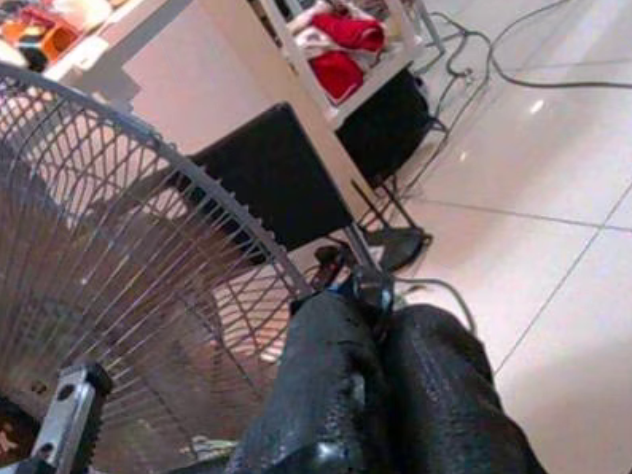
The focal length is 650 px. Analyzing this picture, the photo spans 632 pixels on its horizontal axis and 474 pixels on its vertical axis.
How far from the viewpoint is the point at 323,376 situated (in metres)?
0.07

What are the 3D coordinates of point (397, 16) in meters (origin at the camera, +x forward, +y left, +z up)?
(1.483, -0.184, 0.499)

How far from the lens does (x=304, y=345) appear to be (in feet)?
0.25

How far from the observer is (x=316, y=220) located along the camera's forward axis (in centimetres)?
62.4

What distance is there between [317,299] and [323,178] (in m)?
0.53

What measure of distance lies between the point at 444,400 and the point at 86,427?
11.9 centimetres

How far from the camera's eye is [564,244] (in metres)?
1.14

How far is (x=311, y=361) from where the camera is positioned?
2.83 inches

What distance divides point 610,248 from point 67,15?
1085mm

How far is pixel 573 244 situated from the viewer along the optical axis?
3.708 ft

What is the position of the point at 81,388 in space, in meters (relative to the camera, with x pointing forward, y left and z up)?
(0.168, 0.062, -0.040)

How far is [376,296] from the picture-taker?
9.5 centimetres

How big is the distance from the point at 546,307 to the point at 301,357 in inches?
42.57

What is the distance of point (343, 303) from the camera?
9.0 centimetres

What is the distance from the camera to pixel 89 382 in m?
0.17

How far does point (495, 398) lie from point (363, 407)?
0.02 m

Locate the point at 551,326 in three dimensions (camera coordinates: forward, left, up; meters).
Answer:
(1.049, -0.384, -0.148)
